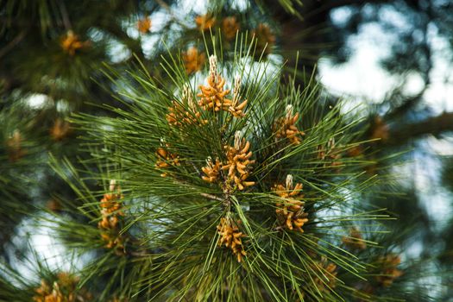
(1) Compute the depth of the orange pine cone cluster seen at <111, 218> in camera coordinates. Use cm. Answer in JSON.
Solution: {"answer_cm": 76.0}
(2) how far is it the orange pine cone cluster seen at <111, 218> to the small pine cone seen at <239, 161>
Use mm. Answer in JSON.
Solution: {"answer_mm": 173}
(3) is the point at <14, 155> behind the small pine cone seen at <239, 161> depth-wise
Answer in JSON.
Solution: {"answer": true}
